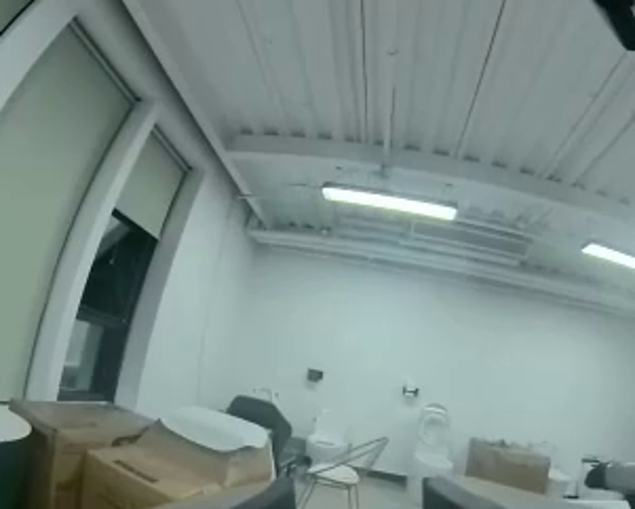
Let me know the depth of the spot at (418,322). (in meters) Just the number.

3.44

Estimate the depth separation of the spot at (81,180) relative to the spot at (488,60). (in meters) Just the number.

0.25

Who's closer to the camera, the spot at (112,459) or the spot at (460,201)?

spot at (112,459)

So how far away from us is the spot at (494,364) in this picture (meters)? Just the number.

3.09

From the camera, how far is the spot at (290,273) (meters)? Just the number.

3.95

So how far is the spot at (112,459) from the spot at (290,273) (meters)? Just the number.

2.99

